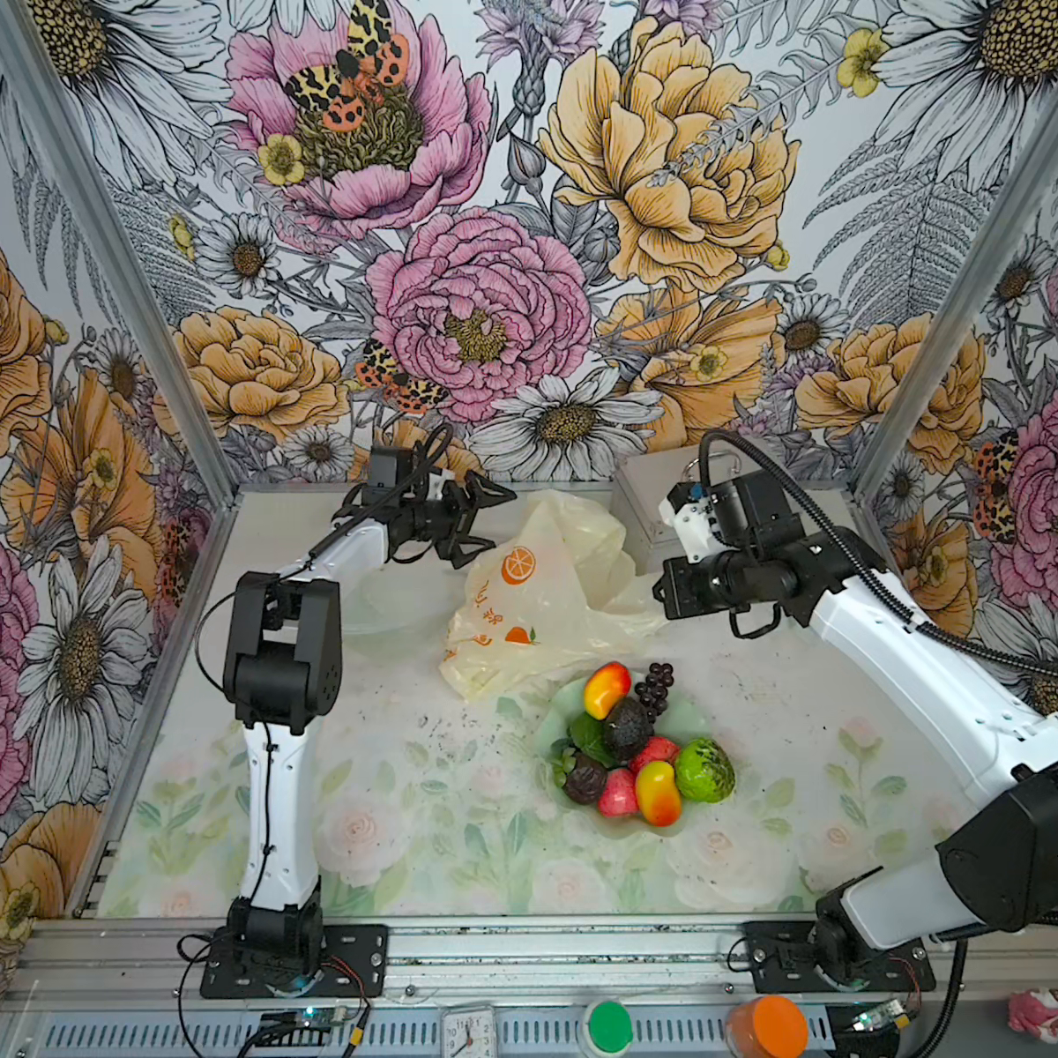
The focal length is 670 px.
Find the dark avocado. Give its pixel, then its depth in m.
(630, 724), 0.830 m
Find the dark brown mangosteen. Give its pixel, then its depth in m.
(585, 782), 0.808 m
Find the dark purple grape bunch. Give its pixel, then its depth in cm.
(652, 691), 90.5 cm
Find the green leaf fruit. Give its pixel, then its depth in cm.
(588, 733), 86.4 cm
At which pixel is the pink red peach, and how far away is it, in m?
(618, 798), 0.815 m
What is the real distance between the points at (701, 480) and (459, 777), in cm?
49.8
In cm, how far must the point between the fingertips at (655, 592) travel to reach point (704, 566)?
12.4
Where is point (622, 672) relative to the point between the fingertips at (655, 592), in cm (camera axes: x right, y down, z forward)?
-2.9, 11.2, 7.7
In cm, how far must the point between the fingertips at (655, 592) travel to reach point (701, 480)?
16.7
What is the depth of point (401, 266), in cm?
97.4
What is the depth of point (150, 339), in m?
1.015
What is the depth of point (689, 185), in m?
0.893
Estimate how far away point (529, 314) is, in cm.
103.0
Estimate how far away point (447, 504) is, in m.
0.938
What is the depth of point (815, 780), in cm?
90.4
